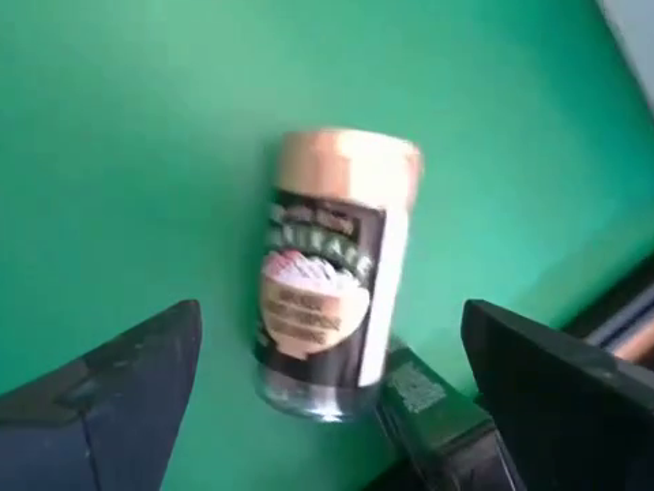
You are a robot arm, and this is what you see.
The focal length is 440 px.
Of the spot at pixel x=53, y=150 and the spot at pixel x=544, y=383, is the latter farther from the camera? (Y/N)

N

Which object, the spot at pixel x=349, y=236 or the spot at pixel x=579, y=358, has more distance to the camera?

the spot at pixel x=349, y=236

how far behind the spot at pixel x=318, y=214, depth-wise, is the spot at pixel x=250, y=360?

around 5.7 centimetres

Report the depth value at the spot at pixel x=405, y=407.

around 18.7 centimetres

How far apart, point to point, are the spot at pixel x=405, y=407 and the spot at pixel x=349, y=236?

around 7.9 centimetres

I'd like to know the distance between the spot at pixel x=544, y=383 and the spot at pixel x=318, y=214.

around 9.6 centimetres

